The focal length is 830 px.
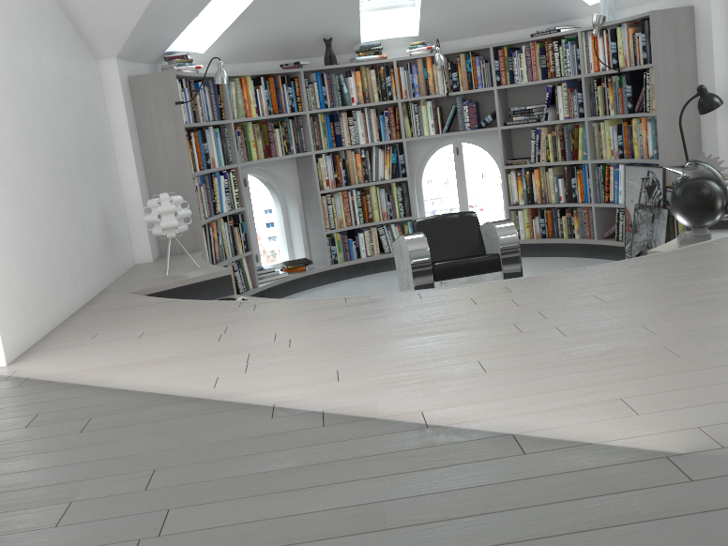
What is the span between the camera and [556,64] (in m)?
7.47

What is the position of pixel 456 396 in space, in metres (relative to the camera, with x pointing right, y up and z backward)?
(0.28, -0.37, -2.47)

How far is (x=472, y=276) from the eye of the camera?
6008mm

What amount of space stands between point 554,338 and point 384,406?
78 centimetres

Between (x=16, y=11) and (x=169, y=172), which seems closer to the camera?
(x=16, y=11)

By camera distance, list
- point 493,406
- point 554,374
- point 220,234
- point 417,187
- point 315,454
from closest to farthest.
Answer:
point 315,454, point 493,406, point 554,374, point 220,234, point 417,187

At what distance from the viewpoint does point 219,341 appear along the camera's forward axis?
3.51 metres

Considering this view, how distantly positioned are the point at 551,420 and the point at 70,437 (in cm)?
145

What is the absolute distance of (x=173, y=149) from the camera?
20.7 feet

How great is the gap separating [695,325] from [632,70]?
193 inches

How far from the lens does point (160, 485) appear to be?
2121 mm

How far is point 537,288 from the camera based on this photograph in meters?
3.70

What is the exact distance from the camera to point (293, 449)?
2.24m

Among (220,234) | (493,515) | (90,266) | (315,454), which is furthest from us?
(220,234)

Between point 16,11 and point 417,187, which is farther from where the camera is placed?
point 417,187

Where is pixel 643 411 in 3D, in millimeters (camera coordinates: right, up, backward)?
(732, -363, -2167)

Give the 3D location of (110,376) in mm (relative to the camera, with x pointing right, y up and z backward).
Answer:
(-970, -396, -3204)

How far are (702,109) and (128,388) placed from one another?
15.4ft

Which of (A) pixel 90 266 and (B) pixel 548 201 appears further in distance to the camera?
(B) pixel 548 201

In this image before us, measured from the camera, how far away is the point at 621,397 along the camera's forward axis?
2285 millimetres

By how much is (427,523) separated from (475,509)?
4.3 inches

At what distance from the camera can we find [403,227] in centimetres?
844

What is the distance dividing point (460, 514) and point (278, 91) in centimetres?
635
